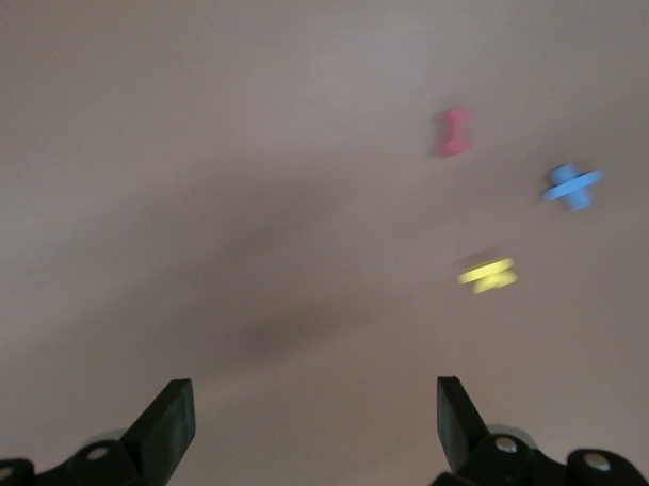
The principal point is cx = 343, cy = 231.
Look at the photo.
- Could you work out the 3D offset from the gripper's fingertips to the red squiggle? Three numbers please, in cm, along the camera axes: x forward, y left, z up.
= (13.8, -9.2, 13.3)
